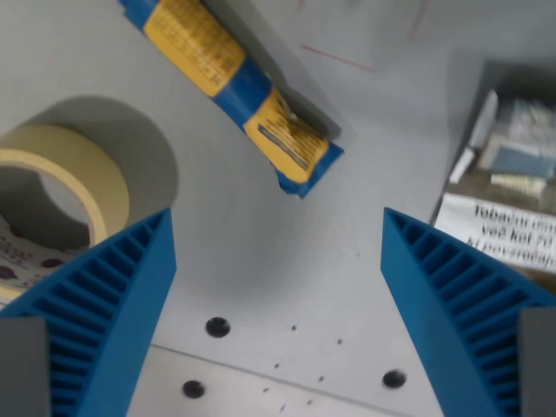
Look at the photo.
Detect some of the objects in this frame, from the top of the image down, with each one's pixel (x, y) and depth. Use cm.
- blue and yellow packet: [184, 30], 26.6 cm
- masking tape roll: [66, 155], 29.3 cm

